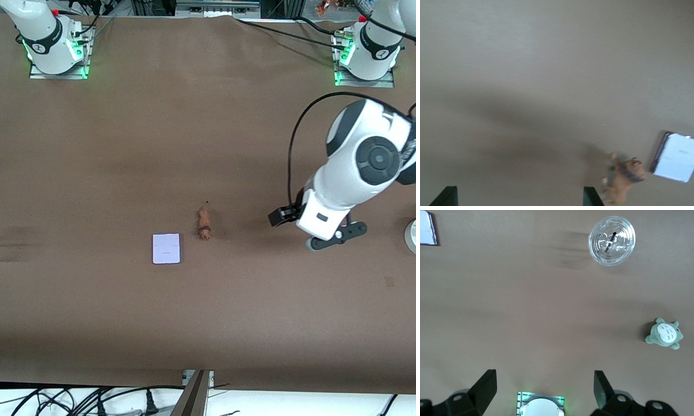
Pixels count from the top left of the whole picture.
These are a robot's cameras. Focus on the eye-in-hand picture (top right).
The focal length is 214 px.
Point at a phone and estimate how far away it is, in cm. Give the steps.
Position in the image: (680, 157)
Endpoints: (668, 178), (684, 135)
Size in pixels = √((684 − 668)² + (178 − 135)²) = 46 px
Physical size ≈ 8.6 cm
Distance = focal length × physical size / size in pixels = 214 × 8.6 / 46 = 40.0 cm
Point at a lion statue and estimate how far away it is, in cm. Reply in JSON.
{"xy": [623, 179], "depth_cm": 34.3}
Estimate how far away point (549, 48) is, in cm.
33.7
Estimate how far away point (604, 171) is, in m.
0.396
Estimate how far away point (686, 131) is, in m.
0.399
